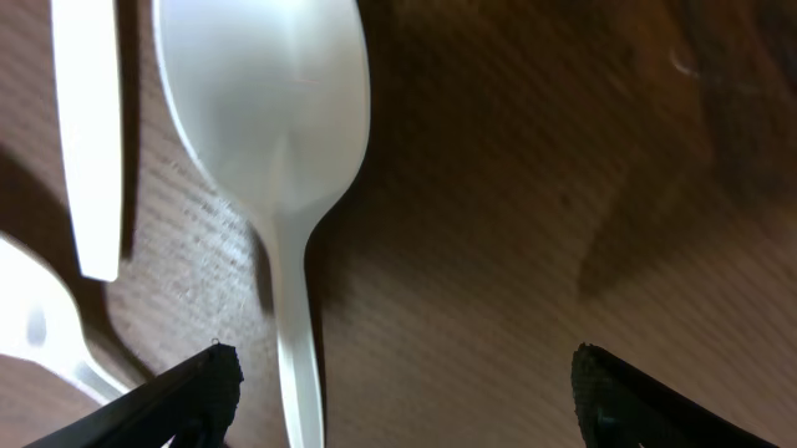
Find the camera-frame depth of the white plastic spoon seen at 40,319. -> Roughly 3.9 inches
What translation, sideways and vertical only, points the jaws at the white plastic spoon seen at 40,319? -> 3.5 inches left and 0.3 inches up
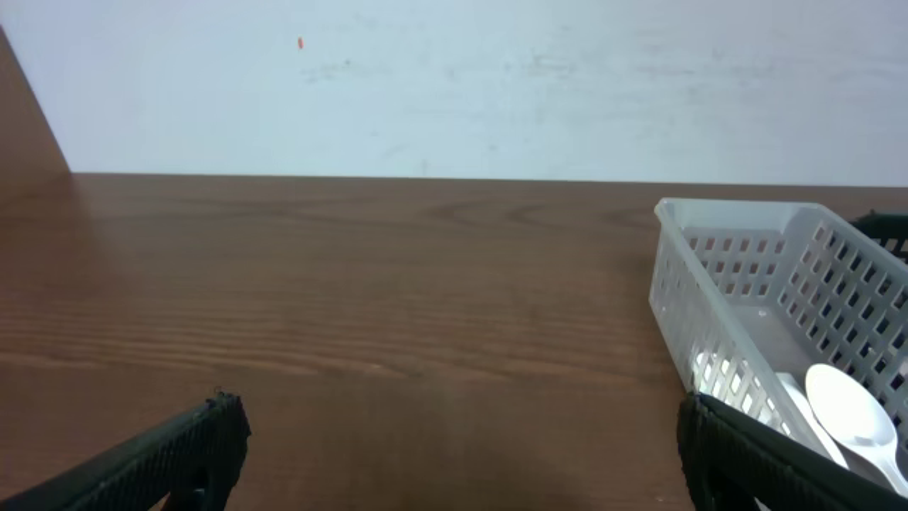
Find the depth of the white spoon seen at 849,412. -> Roughly 11.2 inches
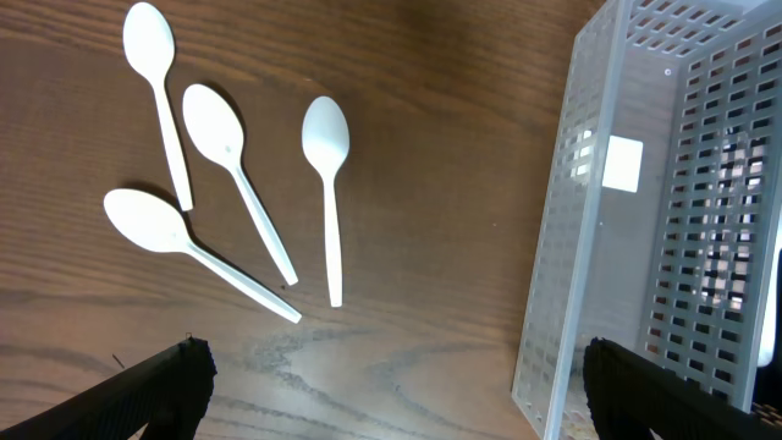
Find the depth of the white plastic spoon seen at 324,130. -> Roughly 12.5 inches
